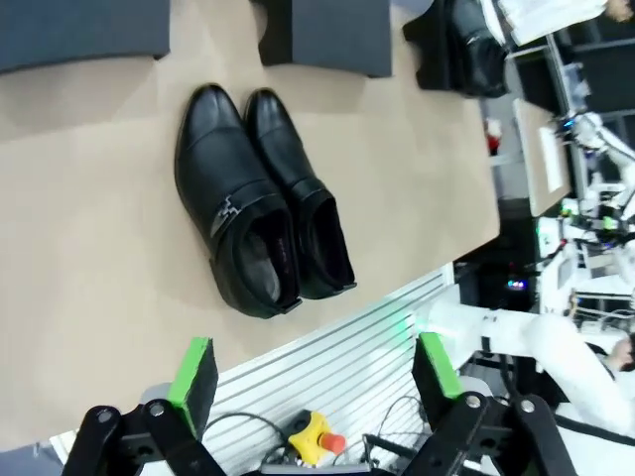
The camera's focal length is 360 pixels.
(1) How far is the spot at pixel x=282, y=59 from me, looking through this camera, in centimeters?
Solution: 42.8 centimeters
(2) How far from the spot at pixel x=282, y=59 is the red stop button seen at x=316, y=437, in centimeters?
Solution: 62.3 centimeters
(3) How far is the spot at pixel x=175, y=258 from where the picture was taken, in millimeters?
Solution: 380 millimeters
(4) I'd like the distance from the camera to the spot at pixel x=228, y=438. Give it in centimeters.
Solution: 55.6 centimeters
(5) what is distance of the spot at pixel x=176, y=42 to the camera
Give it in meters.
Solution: 0.373 meters
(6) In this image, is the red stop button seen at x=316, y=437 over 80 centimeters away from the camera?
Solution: no
